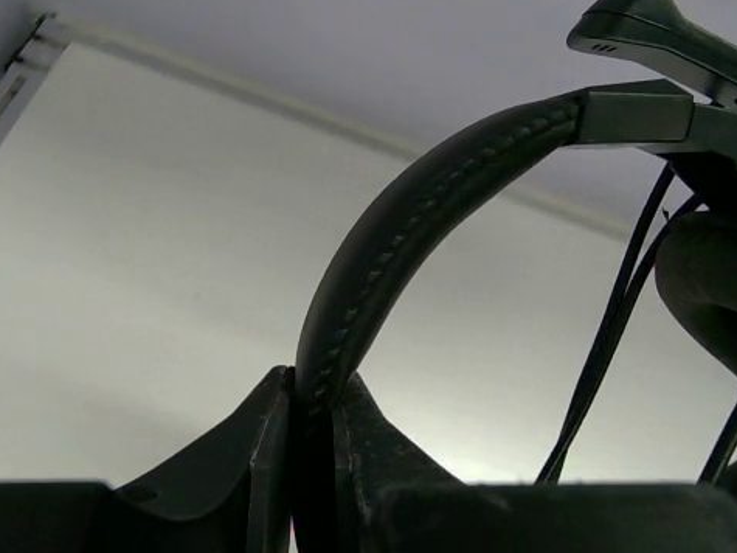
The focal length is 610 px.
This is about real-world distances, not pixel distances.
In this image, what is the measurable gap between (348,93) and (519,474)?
0.349 metres

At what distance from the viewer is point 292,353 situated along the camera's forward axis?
45.8cm

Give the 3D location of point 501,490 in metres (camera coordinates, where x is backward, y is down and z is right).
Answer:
(-0.033, 0.012, 0.007)

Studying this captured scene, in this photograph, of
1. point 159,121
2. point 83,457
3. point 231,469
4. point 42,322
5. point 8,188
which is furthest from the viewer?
point 159,121

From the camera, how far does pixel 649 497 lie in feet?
0.107

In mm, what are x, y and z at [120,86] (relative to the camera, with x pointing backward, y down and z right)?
(-532, -167, -219)

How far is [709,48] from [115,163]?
46.4 centimetres

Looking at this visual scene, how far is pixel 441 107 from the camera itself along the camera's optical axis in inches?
20.95

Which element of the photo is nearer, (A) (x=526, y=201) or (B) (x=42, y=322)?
(B) (x=42, y=322)

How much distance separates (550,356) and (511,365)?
0.119 ft

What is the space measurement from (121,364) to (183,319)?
0.183 ft

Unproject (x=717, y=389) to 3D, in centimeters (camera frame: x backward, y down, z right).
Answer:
(-52.0, 9.6, 29.5)

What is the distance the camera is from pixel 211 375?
440 millimetres

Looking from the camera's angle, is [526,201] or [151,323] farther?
[526,201]

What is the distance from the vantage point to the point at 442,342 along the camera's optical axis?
0.488 metres

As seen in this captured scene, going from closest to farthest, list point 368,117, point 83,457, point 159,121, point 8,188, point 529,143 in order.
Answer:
point 529,143
point 83,457
point 8,188
point 159,121
point 368,117

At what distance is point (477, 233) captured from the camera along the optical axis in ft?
1.768

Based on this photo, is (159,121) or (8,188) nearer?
(8,188)

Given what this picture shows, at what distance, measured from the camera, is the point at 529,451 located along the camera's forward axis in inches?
18.23

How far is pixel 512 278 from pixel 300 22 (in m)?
0.273

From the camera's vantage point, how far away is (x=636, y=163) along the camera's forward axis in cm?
52.6

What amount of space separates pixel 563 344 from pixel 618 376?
2.02 inches

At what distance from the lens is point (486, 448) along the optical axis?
458 mm
